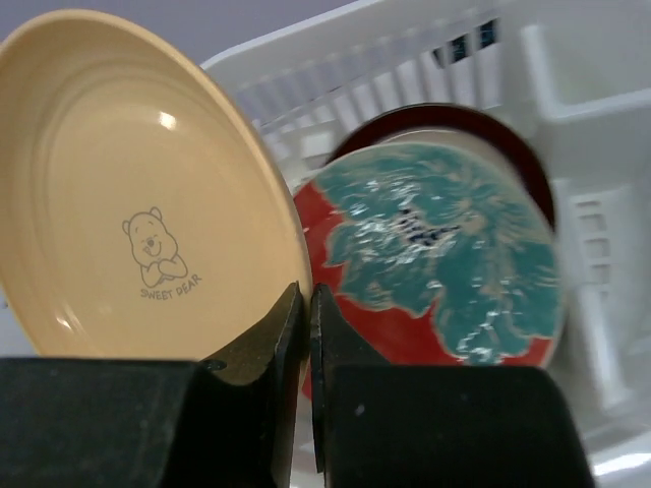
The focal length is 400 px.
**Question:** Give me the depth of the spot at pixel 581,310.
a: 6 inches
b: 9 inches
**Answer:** b

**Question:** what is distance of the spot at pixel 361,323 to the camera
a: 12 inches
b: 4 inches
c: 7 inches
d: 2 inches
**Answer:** a

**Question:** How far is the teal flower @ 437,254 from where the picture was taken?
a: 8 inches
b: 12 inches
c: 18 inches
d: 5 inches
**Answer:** b

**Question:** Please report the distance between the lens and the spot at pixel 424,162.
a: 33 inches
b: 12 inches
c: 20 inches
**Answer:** b

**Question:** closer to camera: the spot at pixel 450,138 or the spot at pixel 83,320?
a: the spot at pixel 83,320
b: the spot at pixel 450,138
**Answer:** a

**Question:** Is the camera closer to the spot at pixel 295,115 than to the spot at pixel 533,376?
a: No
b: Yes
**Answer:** a

